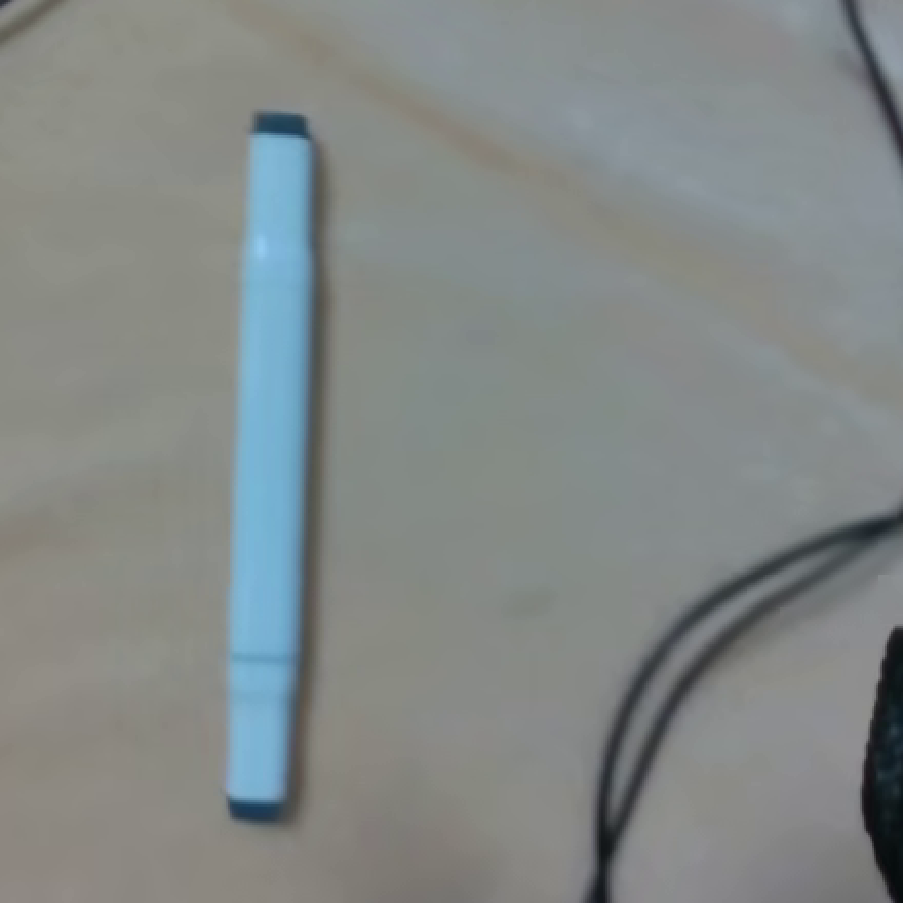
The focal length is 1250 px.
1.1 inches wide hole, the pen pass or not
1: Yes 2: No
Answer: 1
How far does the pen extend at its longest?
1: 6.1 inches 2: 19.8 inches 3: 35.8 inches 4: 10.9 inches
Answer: 1
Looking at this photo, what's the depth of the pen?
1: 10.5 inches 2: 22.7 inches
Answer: 1
